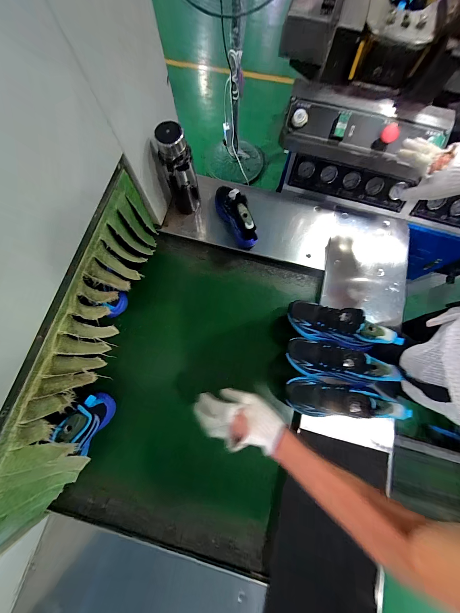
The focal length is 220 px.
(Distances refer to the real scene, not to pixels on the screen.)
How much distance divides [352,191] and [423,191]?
14.20 inches

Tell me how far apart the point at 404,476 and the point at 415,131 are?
1304mm

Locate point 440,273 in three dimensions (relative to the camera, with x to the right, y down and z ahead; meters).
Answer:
(0.950, -0.151, 1.013)

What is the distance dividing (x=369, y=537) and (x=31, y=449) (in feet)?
1.868

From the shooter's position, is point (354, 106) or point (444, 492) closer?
point (354, 106)

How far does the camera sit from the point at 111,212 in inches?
19.65

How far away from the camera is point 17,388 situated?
38.8 cm

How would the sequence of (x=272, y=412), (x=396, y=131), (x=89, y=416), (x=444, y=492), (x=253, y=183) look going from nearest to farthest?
(x=272, y=412)
(x=89, y=416)
(x=396, y=131)
(x=444, y=492)
(x=253, y=183)

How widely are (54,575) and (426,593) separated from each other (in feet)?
2.495

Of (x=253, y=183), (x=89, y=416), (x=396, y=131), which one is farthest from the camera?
(x=253, y=183)

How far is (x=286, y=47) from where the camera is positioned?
60.7 centimetres

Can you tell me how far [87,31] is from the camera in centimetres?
43.0

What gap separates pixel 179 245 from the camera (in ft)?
2.378

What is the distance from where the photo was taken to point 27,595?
19.68 inches

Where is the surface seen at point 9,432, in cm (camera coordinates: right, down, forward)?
(-37.9, 21.7, 38.7)

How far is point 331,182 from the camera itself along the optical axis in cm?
79.8

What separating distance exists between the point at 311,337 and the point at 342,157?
506 mm

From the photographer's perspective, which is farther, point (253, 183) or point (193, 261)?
point (253, 183)

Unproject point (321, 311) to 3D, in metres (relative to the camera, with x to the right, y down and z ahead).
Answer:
(0.234, 0.012, 0.575)

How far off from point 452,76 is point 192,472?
1.143m

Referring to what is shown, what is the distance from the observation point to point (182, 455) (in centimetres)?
61.7

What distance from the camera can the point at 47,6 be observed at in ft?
0.906
